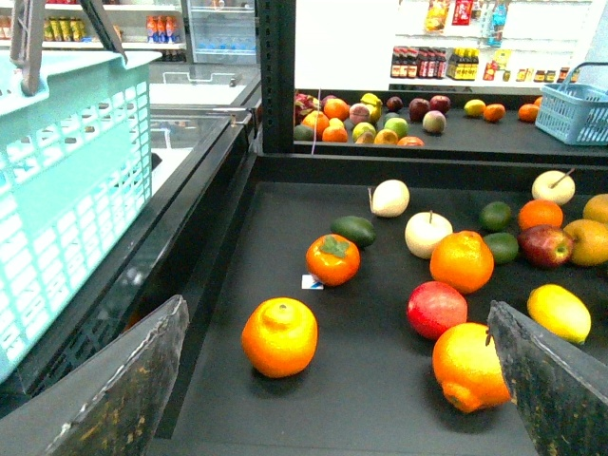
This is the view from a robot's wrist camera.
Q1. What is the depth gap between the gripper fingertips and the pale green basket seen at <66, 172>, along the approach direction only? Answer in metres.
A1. 0.22

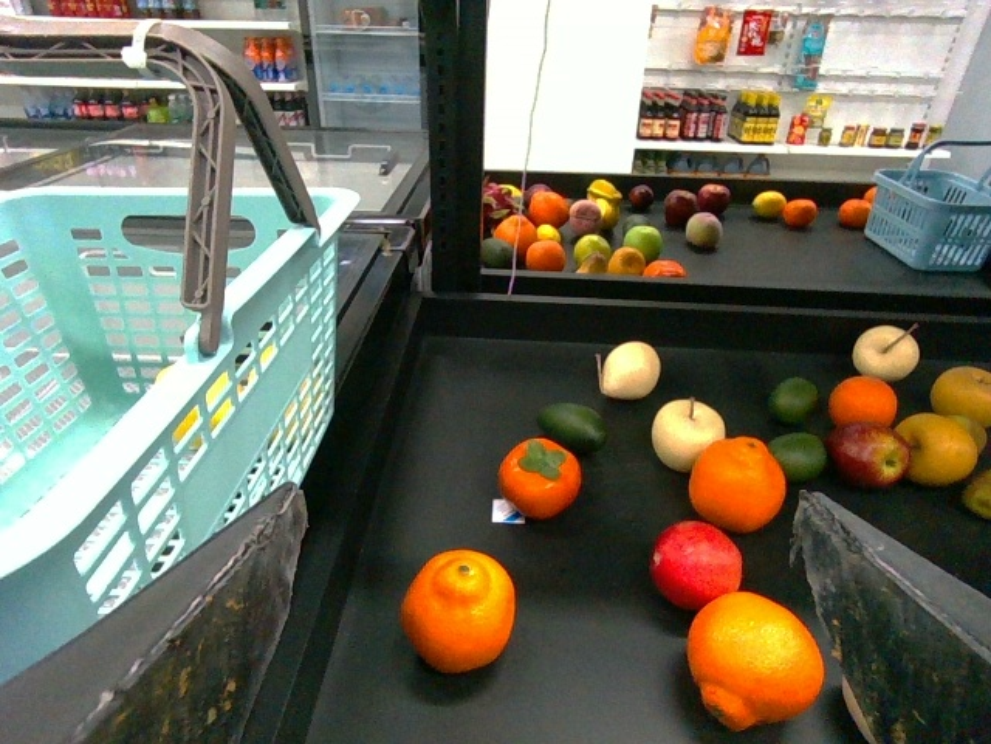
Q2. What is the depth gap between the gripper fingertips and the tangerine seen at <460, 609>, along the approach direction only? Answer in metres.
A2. 0.24

